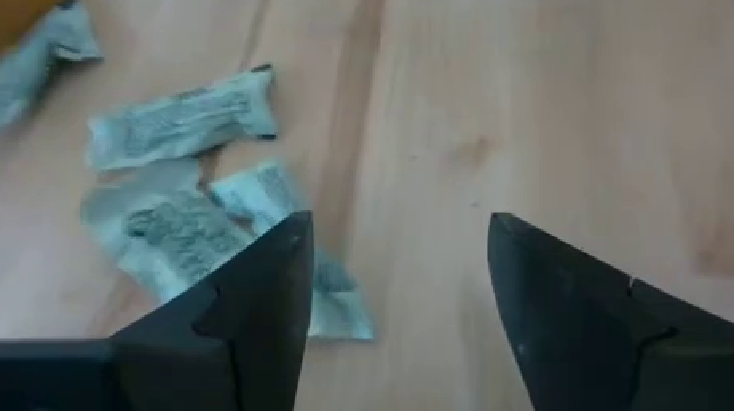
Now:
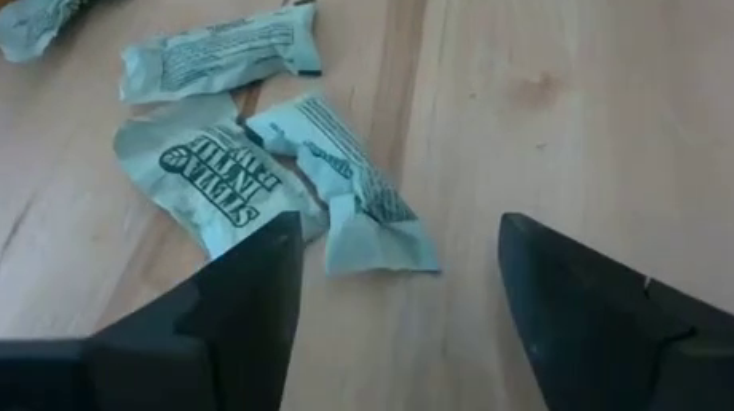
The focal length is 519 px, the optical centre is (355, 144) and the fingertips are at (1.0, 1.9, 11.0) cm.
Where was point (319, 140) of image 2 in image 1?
[273, 206]
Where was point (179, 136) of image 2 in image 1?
[144, 201]
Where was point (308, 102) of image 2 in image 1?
[264, 167]
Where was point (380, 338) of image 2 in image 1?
[324, 399]
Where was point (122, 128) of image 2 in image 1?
[88, 194]
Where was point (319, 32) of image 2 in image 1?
[275, 98]
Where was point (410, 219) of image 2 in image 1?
[348, 289]
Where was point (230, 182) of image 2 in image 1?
[190, 246]
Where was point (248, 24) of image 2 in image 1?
[208, 93]
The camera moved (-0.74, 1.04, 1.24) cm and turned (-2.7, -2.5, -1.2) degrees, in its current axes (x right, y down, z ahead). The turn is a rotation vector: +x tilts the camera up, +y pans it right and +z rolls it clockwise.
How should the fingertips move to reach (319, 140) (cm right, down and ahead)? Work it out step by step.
Match in image 1: (273, 206)
Lens distortion: small
Corrected for the turn = (273, 206) rotated by (2.7, 2.5, 1.2) degrees = (295, 180)
Disparity in y = 180 - 140 = 40 px
Pixels from centre = 180 - 144 = 36 px
Depth = (focal length · move down - pixels from centre · move ahead) / disparity = (519 · 1.04 - 36 · 1.24) / 40 = (539.76 - 44.64) / 40 = 495.12 / 40 = 12.4 cm
Right of the camera = (x - centre x) · depth / focal length = (319 - 355) · 12.4 / 519 = -0.9 cm
Down from the camera = (y - centre y) · depth / focal length = (140 - 144) · 12.4 / 519 = -0.1 cm
Offset = (right, down, depth) - fingertips = (-0.9, -0.1, 12.4) - (1.0, 1.9, 11.0) = (-1.9, -2.0, 1.4) cm
If I closed now, would that point be between the fingertips? no
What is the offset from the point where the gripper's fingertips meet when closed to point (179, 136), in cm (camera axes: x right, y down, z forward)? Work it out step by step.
Match in image 1: (144, 201)
Lens distortion: small
Corrected for the turn = (144, 201) rotated by (2.7, 2.5, 1.2) degrees = (170, 172)
Disparity in y = 172 - 136 = 36 px
Pixels from centre = 172 - 144 = 28 px
Depth = (focal length · move down - pixels from centre · move ahead) / disparity = (519 · 1.04 - 28 · 1.24) / 36 = (539.76 - 34.72) / 36 = 505.04 / 36 = 14.0 cm
Right of the camera = (x - centre x) · depth / focal length = (179 - 355) · 14.0 / 519 = -4.7 cm
Down from the camera = (y - centre y) · depth / focal length = (136 - 144) · 14.0 / 519 = -0.2 cm
Offset = (right, down, depth) - fingertips = (-4.7, -0.2, 14.0) - (1.0, 1.9, 11.0) = (-5.7, -2.1, 3.0) cm
If I closed now, would that point be between the fingertips? no
